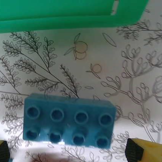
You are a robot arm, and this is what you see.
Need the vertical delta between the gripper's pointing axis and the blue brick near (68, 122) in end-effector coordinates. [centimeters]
up 1cm
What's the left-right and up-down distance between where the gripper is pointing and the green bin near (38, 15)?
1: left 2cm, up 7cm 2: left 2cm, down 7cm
1
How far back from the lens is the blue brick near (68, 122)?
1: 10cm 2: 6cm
1
